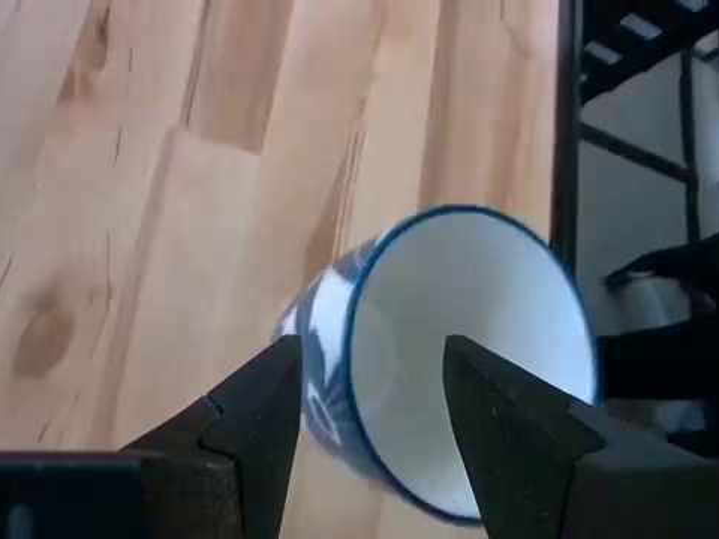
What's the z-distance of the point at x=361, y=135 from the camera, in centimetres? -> Roughly 25.8 centimetres.
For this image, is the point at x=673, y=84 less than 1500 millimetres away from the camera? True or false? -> false
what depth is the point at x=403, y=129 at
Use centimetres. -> Approximately 27.1 centimetres.
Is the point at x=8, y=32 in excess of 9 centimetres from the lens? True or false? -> true
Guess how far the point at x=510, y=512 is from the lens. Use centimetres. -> Roughly 7.8 centimetres.
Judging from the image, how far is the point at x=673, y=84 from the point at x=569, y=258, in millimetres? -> It comes to 2135 millimetres.
